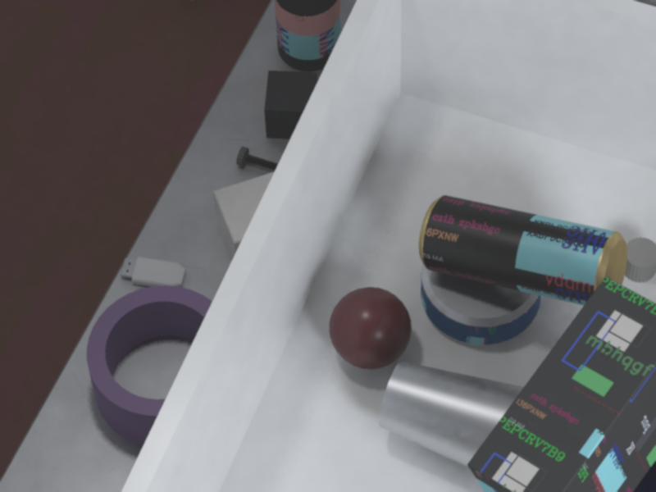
the bolt seen at (x=252, y=159) depth value: 1.66 m
range to the ball seen at (x=370, y=328): 1.53 m
dist the ball seen at (x=370, y=328) to the cap seen at (x=640, y=260): 0.21 m
true distance pixel (x=306, y=34) to the can seen at (x=520, y=249): 0.27 m
measured depth of the can seen at (x=520, y=249): 1.51 m
